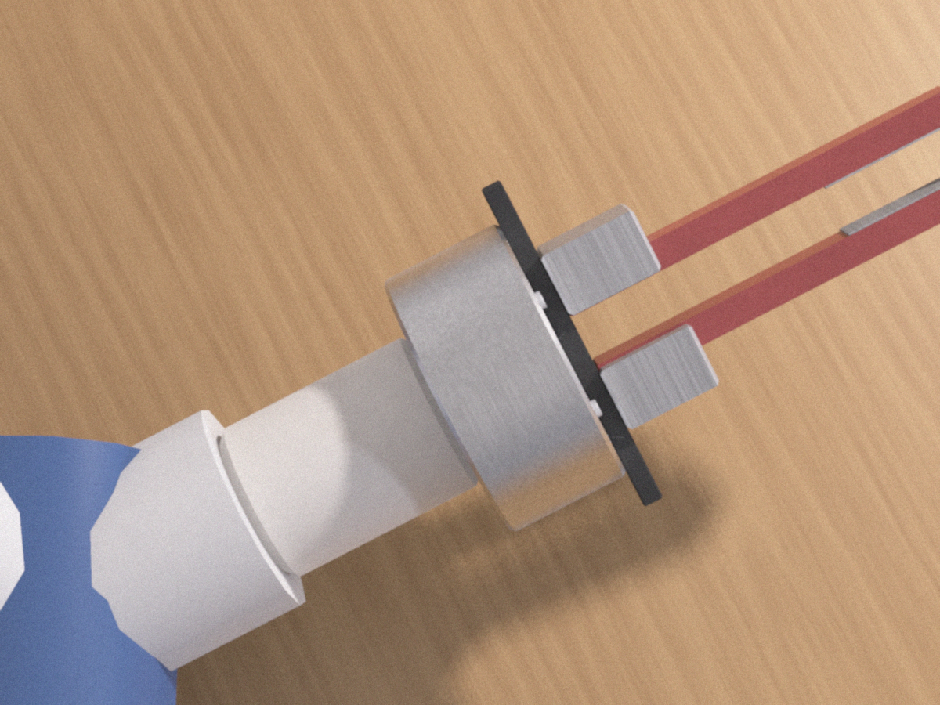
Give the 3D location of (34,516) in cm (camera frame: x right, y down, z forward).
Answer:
(-11.8, 4.5, 68.7)

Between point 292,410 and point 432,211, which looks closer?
point 292,410

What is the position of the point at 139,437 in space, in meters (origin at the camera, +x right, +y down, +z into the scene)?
(-0.105, 0.027, 0.802)

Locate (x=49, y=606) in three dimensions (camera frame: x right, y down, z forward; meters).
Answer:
(-0.113, 0.068, 0.682)

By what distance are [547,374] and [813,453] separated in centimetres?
15.4

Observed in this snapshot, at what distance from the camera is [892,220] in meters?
0.705

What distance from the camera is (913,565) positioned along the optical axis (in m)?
0.790

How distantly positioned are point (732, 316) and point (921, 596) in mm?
135

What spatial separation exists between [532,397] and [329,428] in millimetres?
59

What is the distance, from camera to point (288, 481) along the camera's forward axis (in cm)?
69.4

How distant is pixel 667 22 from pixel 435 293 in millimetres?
192

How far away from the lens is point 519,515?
69.7cm

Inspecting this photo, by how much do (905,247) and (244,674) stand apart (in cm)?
25.2

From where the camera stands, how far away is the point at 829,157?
2.303 feet

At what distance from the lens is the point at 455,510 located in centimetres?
79.5

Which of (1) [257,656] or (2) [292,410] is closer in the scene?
(2) [292,410]

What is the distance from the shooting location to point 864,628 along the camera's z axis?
2.574 feet

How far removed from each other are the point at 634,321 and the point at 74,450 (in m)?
0.202

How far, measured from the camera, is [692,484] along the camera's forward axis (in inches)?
31.37

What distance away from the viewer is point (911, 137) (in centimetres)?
70.2
